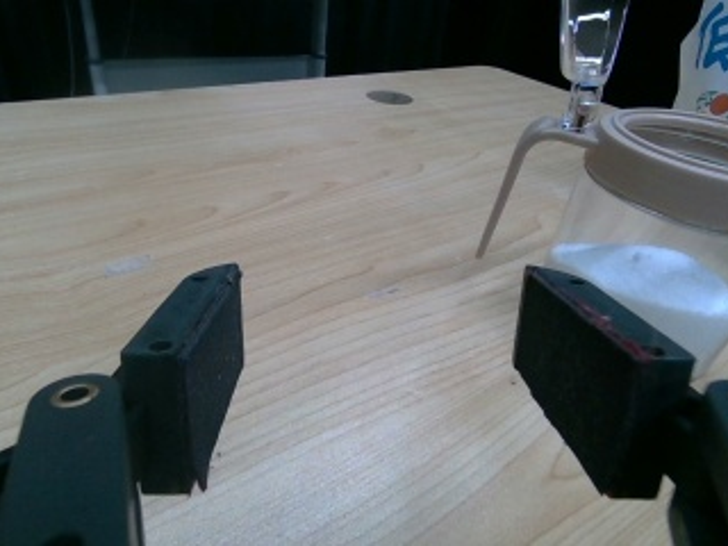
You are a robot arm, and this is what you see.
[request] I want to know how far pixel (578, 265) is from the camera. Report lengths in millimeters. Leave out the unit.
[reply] 209
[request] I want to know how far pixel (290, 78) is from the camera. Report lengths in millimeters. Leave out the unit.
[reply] 1686
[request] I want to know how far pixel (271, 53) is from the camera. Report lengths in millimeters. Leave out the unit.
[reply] 1623
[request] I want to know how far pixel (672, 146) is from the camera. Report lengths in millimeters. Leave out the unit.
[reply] 216
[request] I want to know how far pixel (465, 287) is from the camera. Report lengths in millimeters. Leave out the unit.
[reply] 256
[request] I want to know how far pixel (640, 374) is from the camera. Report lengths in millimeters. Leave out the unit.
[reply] 69
